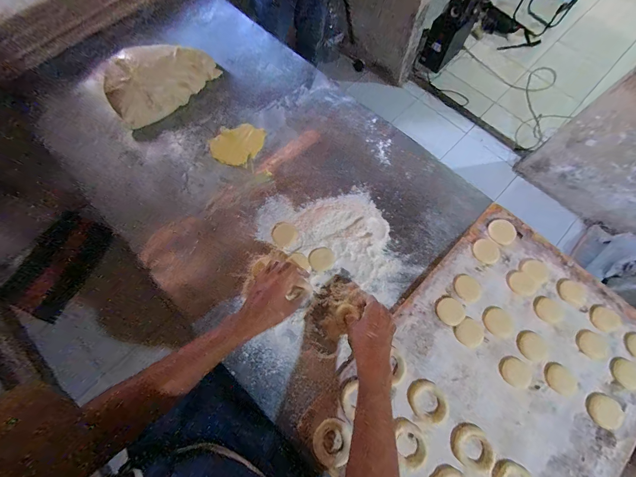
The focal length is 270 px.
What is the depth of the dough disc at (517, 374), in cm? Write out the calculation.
Endpoints: (499, 372), (532, 372)
Actual size ≈ 5.8 cm
Size in the image = 532 − 499 = 33 px
Depth = focal length × actual size / size in the image = 270 × 5.8 / 33 = 47.5 cm
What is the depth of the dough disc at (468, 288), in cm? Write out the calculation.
Endpoints: (467, 274), (467, 302)
Actual size ≈ 5.3 cm
Size in the image = 302 − 274 = 28 px
Depth = focal length × actual size / size in the image = 270 × 5.3 / 28 = 51.1 cm
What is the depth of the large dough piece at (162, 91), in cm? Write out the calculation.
Endpoints: (114, 110), (205, 52)
Actual size ≈ 25.6 cm
Size in the image = √((205 − 114)² + (110 − 52)²) = 108 px
Depth = focal length × actual size / size in the image = 270 × 25.6 / 108 = 64.0 cm
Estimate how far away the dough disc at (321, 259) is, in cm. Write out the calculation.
Endpoints: (307, 259), (335, 259)
Actual size ≈ 5.6 cm
Size in the image = 335 − 307 = 28 px
Depth = focal length × actual size / size in the image = 270 × 5.6 / 28 = 54.0 cm
